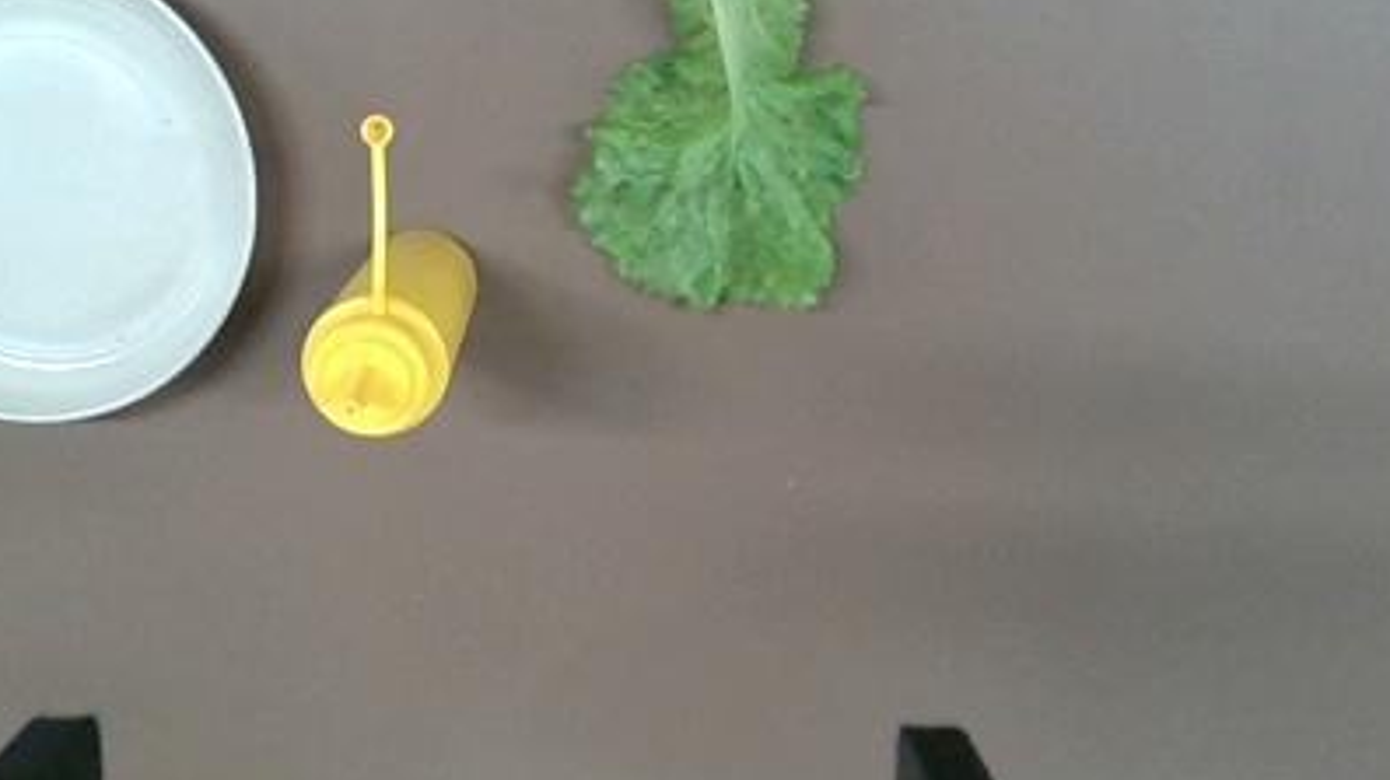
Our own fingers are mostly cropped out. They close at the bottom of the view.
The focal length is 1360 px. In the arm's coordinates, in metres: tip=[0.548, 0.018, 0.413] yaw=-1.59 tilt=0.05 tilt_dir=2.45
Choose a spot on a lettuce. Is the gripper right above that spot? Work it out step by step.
Lettuce: pixel (723, 138)
Going straight down, the gripper lands at: (597, 251)
Gap right in the image ≈ 0.051 m
Gap up in the image ≈ 0.049 m
Image right, in the arm's axes = (cos(yaw), sin(yaw)) = (cos(-1.59), sin(-1.59)) = (-0.019, -1.000)
Image up, in the arm's axes = (-sin(yaw), cos(yaw)) = (1.000, -0.019)
Move = gap right × image right + gap up × image up = 0.051 × (-0.019, -1.000) + 0.049 × (1.000, -0.019) = (0.048, -0.052) m
Target = tip + move = (0.548, 0.018) + (0.048, -0.052) = (0.596, -0.034) m
Distance to move = √(0.048² + (-0.052)²) = 0.071 m
Lined up (within 0.02 m)? 0.071 ≥ 0.02, so no
